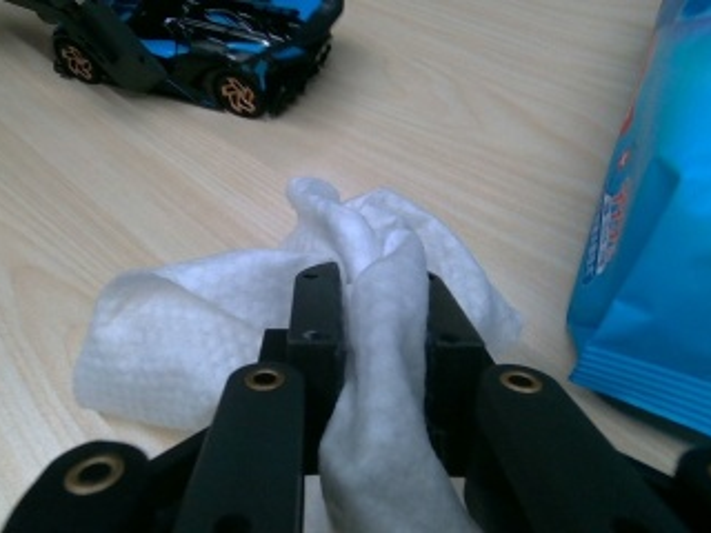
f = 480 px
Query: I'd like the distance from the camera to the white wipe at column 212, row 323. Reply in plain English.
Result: In this image, the depth of the white wipe at column 212, row 323 is roughly 10.1 cm.
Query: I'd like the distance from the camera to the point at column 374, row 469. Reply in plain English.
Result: In this image, the depth of the point at column 374, row 469 is roughly 6.8 cm.
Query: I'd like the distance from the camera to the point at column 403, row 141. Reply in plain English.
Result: In this image, the depth of the point at column 403, row 141 is roughly 20.0 cm.
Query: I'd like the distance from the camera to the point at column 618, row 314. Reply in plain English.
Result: In this image, the depth of the point at column 618, row 314 is roughly 11.6 cm.
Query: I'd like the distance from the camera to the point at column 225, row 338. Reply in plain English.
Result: In this image, the depth of the point at column 225, row 338 is roughly 10.0 cm.
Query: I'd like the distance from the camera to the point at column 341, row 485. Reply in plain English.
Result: In this image, the depth of the point at column 341, row 485 is roughly 6.8 cm.
